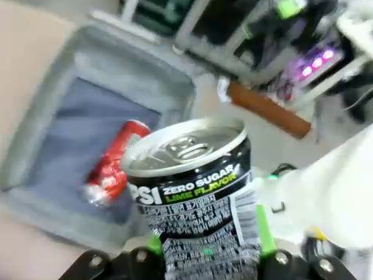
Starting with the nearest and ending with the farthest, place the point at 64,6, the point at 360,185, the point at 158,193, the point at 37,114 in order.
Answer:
the point at 158,193, the point at 360,185, the point at 37,114, the point at 64,6

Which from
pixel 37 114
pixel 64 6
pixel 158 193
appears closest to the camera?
pixel 158 193

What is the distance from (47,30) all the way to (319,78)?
1293 millimetres

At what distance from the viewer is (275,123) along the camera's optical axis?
4.933ft

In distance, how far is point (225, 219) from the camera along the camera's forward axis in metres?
0.105

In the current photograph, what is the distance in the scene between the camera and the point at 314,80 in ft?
4.618

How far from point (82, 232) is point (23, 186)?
0.372 feet

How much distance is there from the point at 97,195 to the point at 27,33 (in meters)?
0.396

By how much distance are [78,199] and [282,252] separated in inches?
14.06

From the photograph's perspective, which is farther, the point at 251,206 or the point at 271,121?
the point at 271,121

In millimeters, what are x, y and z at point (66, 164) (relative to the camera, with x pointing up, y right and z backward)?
(-34, -179, -407)

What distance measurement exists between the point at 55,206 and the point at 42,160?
0.070m

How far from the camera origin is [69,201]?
15.54 inches

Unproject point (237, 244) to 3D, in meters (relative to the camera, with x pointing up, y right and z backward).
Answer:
(-0.041, 0.020, -0.107)

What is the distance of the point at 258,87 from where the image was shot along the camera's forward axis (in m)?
1.477

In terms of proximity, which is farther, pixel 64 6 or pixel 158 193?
pixel 64 6

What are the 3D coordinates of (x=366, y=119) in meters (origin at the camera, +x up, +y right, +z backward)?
(0.182, 1.394, -1.940)

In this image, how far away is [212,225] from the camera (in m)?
0.104

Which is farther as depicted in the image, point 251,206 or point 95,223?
point 95,223

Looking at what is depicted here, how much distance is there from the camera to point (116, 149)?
44.1 cm

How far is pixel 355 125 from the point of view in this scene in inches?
72.74

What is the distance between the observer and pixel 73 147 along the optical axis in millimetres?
424

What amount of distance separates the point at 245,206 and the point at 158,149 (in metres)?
0.041
